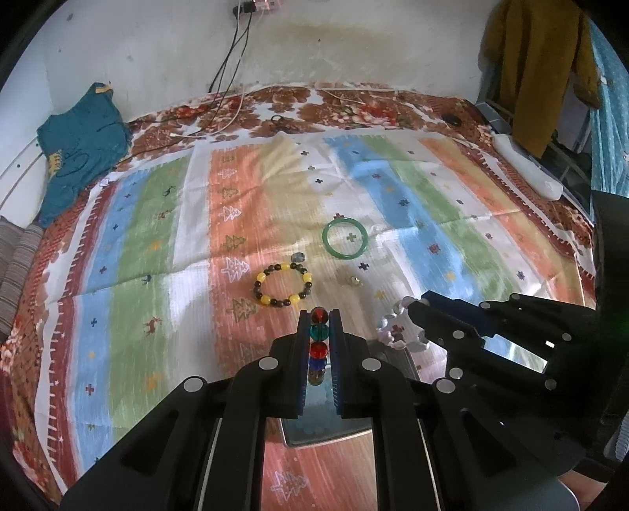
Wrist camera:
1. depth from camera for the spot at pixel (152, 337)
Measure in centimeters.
about 26.3 cm
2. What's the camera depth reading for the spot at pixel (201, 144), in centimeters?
about 57.9 cm
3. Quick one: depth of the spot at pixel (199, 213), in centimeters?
about 41.3 cm
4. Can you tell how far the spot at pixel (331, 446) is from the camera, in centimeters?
about 20.8 cm
